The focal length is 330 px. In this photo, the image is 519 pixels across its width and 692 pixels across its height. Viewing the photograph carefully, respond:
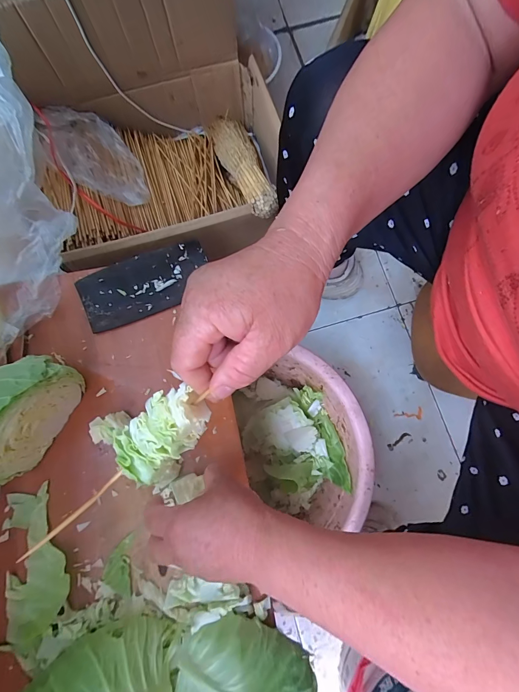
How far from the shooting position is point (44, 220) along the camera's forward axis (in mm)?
367

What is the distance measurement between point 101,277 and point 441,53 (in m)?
0.400

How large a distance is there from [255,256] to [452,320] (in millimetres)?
251

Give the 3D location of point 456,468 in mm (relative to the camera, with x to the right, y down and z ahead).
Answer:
(385, 238, 641)

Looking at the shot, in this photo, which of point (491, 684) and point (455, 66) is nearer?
point (491, 684)

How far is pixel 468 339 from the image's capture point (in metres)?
0.313

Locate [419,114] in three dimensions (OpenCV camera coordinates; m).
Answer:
(0.101, -0.146, 0.208)

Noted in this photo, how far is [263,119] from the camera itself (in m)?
0.590

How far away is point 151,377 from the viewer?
16.37 inches

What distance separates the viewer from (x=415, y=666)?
0.568 ft

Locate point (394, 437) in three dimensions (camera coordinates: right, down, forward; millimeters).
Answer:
(272, 183, 662)

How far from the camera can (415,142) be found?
8.53 inches

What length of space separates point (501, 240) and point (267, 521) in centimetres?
25.0

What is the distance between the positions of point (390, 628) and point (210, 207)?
614 mm

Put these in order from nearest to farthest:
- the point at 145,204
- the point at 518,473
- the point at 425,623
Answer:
the point at 425,623 < the point at 518,473 < the point at 145,204

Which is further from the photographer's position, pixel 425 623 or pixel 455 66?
pixel 455 66

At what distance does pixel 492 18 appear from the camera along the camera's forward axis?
19.7 centimetres

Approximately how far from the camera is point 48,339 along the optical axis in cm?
41.6

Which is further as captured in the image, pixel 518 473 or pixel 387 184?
pixel 518 473

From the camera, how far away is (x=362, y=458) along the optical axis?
1.638 feet

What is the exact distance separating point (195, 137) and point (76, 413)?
0.561 meters

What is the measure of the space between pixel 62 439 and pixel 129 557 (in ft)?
0.513

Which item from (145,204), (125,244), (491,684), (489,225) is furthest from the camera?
(145,204)
